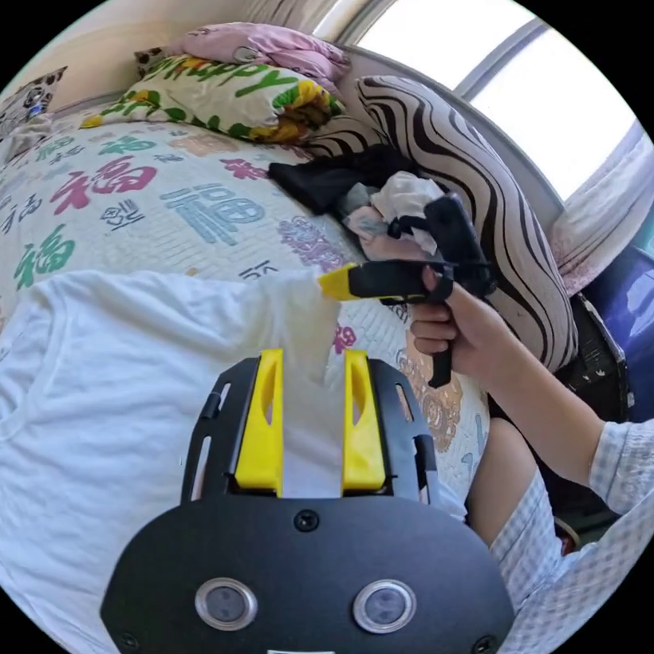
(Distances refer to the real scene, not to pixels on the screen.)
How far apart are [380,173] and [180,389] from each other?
607 millimetres

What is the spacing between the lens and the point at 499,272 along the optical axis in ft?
1.29

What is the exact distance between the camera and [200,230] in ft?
0.91

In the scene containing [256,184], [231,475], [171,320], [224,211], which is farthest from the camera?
[256,184]

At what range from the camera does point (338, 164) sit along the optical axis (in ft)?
1.70

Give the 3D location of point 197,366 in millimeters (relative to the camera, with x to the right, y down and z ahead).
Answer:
(-125, 37, 191)

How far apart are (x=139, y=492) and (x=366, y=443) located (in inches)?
7.71

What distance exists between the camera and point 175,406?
163 millimetres

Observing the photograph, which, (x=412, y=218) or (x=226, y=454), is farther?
(x=412, y=218)

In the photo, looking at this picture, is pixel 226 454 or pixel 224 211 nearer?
pixel 226 454

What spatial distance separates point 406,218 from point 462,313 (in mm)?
284

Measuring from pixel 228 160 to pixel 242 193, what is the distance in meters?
0.18

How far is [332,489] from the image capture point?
7.51 inches

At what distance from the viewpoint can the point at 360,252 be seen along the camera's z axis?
45.4 cm

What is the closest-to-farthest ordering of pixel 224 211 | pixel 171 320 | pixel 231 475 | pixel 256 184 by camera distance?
pixel 231 475 < pixel 171 320 < pixel 224 211 < pixel 256 184

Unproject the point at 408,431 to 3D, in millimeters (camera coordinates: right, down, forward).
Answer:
(31, 38, 74)

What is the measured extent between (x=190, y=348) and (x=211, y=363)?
1.08 inches

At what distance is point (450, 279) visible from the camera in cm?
15.9

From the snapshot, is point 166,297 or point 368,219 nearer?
point 166,297

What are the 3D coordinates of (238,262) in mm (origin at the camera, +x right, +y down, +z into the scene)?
(-118, -88, 282)

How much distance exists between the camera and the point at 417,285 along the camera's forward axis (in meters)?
0.16

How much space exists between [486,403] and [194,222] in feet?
2.20

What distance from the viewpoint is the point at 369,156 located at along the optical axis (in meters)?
0.50
